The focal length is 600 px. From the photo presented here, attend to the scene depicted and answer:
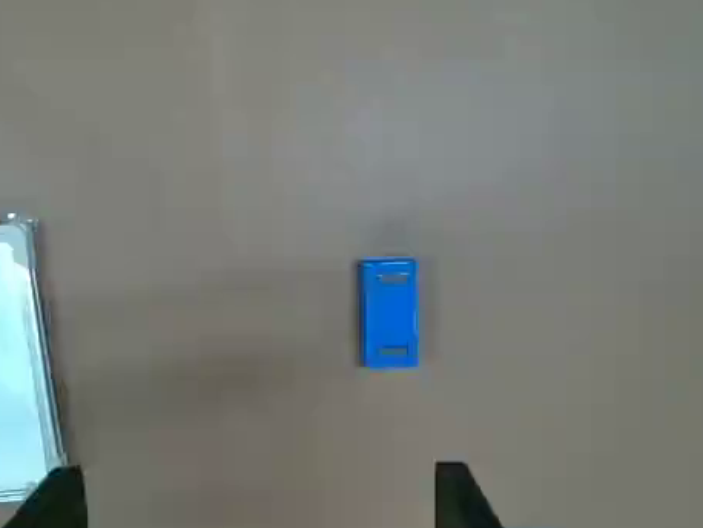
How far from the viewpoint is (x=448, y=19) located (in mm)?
591

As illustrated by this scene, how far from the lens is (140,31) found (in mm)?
572

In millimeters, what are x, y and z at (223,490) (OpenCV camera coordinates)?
(-139, 244, 631)

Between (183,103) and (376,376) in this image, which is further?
(376,376)

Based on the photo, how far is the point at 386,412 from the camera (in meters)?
0.632

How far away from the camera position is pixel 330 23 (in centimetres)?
58.4

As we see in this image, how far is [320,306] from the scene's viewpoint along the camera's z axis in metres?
0.615

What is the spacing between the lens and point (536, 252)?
24.52 inches

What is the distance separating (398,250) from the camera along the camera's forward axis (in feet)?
2.013

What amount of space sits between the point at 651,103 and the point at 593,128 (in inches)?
2.42

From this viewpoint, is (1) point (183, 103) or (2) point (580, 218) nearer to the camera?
(1) point (183, 103)

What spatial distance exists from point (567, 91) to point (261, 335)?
0.393 metres

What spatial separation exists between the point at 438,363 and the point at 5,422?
0.463 m

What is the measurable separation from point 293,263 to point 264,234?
0.138 feet

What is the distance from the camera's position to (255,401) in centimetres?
62.2

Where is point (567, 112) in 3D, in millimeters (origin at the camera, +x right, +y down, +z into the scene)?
(213, -151, 609)

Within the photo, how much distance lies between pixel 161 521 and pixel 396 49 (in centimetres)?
55.4

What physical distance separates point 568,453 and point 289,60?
500 mm

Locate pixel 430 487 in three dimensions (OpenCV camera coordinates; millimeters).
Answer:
(83, 238, 644)

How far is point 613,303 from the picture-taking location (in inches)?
24.95

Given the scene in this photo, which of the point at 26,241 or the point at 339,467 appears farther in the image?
the point at 339,467
